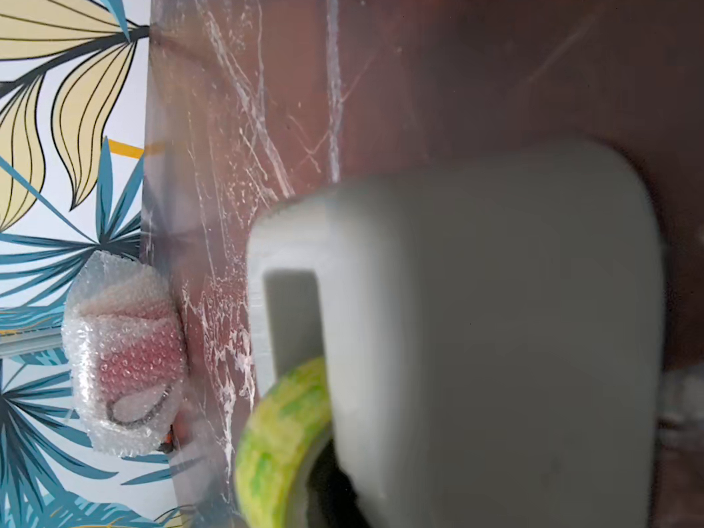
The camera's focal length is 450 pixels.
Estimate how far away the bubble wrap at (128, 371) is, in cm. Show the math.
Actual span: about 20.1 cm
Opposite edges: (106, 252), (144, 453)
Span in the image = sqrt((144 - 106)^2 + (453 - 252)^2) = 205 px
Depth = focal length * actual span / span in the image = 450 * 20.1 / 205 = 44.1 cm
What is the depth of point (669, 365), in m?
0.071
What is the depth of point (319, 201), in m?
0.063
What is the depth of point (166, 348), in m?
0.438
